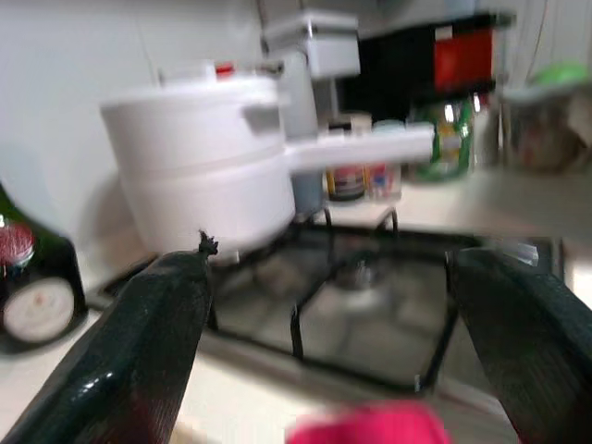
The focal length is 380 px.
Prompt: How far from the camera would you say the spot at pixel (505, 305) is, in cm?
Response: 7.5 centimeters

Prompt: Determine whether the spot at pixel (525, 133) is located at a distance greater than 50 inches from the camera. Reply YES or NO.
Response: NO

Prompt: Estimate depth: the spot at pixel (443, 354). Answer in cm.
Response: 25.3 centimeters

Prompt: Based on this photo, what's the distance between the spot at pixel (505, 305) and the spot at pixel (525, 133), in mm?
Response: 662 millimeters

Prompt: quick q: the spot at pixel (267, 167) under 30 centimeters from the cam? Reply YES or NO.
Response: NO

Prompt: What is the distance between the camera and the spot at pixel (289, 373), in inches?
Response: 10.6 inches

